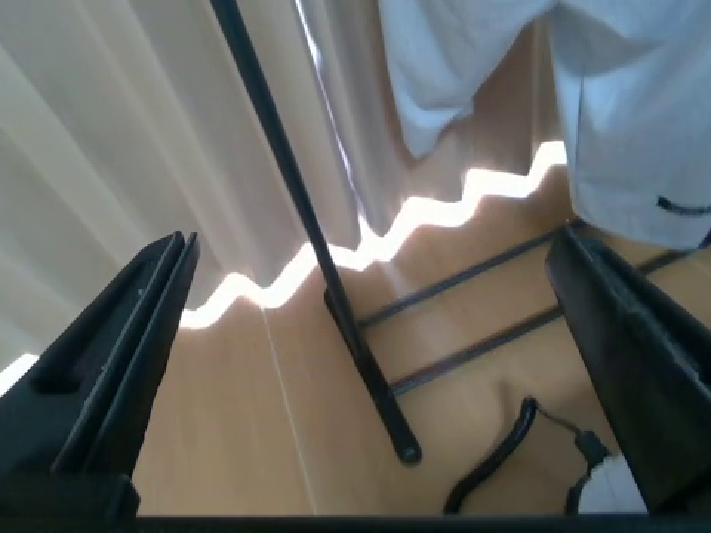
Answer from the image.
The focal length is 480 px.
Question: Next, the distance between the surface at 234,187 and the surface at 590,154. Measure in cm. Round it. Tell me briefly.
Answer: The 3D distance between the surface at 234,187 and the surface at 590,154 comes to 51 cm.

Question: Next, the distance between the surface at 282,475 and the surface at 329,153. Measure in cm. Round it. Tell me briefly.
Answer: The 3D distance between the surface at 282,475 and the surface at 329,153 comes to 53 cm.

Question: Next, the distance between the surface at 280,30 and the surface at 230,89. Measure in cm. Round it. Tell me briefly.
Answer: The 3D distance between the surface at 280,30 and the surface at 230,89 comes to 11 cm.

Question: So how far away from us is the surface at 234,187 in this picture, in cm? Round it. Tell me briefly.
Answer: From the viewpoint of this photo, the surface at 234,187 is 77 cm away.

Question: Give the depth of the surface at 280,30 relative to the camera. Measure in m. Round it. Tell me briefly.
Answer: The surface at 280,30 has a depth from the camera of 0.61 m.

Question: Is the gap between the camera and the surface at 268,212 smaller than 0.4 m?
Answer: no

